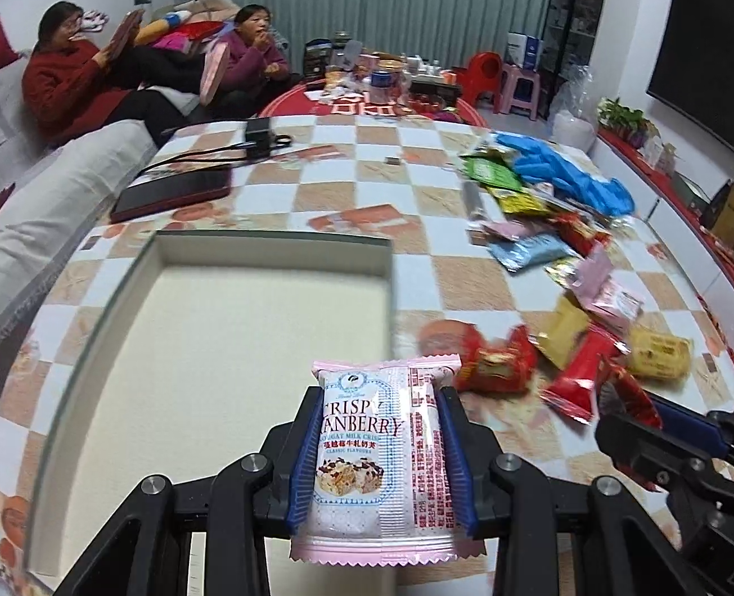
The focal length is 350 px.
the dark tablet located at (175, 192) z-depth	34.6 centimeters.
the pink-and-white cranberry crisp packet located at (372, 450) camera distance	9.4 centimeters.
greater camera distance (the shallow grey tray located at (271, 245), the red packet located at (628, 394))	The shallow grey tray.
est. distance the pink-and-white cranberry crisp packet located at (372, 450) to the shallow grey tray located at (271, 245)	20.7 centimeters.
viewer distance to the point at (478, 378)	20.2 centimeters.
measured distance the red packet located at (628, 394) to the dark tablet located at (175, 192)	43.8 centimeters.
